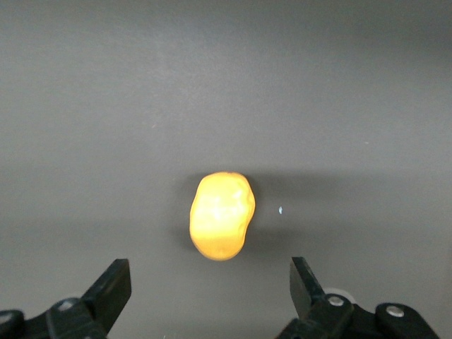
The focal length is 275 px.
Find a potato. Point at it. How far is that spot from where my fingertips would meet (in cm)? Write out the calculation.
Where the fingertips would meet: at (210, 276), depth ≈ 16.4 cm
Potato: at (222, 215), depth ≈ 26.3 cm
Forward = object depth - fingertip depth = 26.3 - 16.4 = 9.9 cm
Right of the fingertips ≈ 0.4 cm
Down from the fingertips ≈ -2.1 cm
Total distance = sqrt(forward^2 + right^2 + down^2) = sqrt(9.9^2 + 0.4^2 + (-2.1)^2) = 10.1 cm
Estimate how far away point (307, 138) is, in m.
0.300
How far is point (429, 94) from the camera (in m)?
0.293
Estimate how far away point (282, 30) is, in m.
0.284
